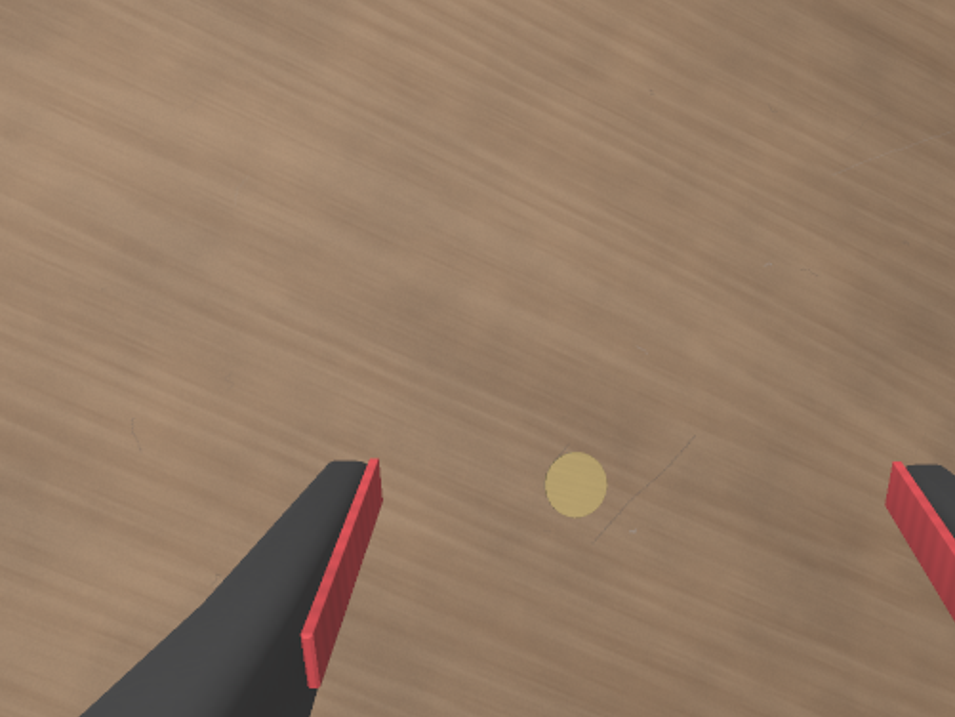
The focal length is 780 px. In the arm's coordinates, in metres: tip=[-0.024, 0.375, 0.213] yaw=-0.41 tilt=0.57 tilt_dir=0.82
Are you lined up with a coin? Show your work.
Coin: pixel (576, 485)
Going straight down, the gripper lands at: (480, 429)
Offset right in the picture ≈ 0.036 m
Offset up in the picture ≈ -0.021 m
Picture right, in the arm's axes = (cos(yaw), sin(yaw)) = (cos(-0.41), sin(-0.41)) = (0.917, -0.399)
Picture up, in the arm's axes = (-sin(yaw), cos(yaw)) = (0.399, 0.917)
Move = offset right × picture right + offset up × picture up = 0.036 × (0.917, -0.399) + (-0.021) × (0.399, 0.917) = (0.025, -0.034) m
Target = tip + move = (-0.024, 0.375) + (0.025, -0.034) = (0.001, 0.341) m
Distance to move = √(0.025² + (-0.034)²) = 0.042 m
Lined up (within 0.02 m)? 0.042 ≥ 0.02, so no
